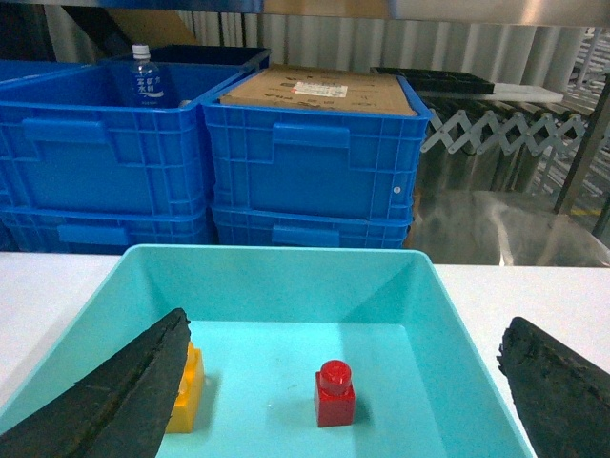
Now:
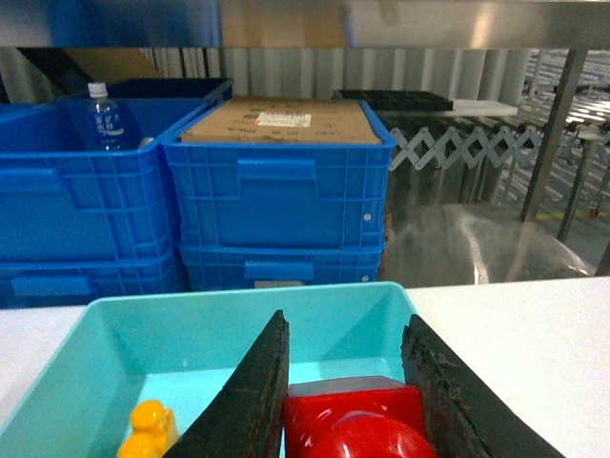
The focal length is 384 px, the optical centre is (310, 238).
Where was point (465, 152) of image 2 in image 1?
[502, 137]
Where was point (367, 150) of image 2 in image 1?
[402, 121]
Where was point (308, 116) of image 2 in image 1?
[344, 88]
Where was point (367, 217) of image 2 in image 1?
[397, 189]
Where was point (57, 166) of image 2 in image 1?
[104, 120]
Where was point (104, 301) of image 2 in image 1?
[142, 246]
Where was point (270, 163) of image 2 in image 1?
[305, 129]
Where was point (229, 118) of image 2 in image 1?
[266, 85]
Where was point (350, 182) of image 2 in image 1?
[382, 153]
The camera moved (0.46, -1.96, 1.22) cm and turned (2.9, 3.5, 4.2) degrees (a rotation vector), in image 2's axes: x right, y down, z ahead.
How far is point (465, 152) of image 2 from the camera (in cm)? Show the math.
In image 1: (502, 137)
Lens distortion: small
With the camera's turn undone = (502, 137) rotated by (-2.9, -3.5, -4.2) degrees = (465, 148)
Shift in y = 148 − 152 = -4 px, too small to triangulate
Depth ≈ 144.7 cm
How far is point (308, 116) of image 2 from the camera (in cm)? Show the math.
In image 1: (344, 88)
Lens distortion: small
With the camera's turn undone = (344, 88) rotated by (-2.9, -3.5, -4.2) degrees = (310, 109)
Shift in y = 109 − 116 = -7 px, too small to triangulate
Depth ≈ 72.0 cm
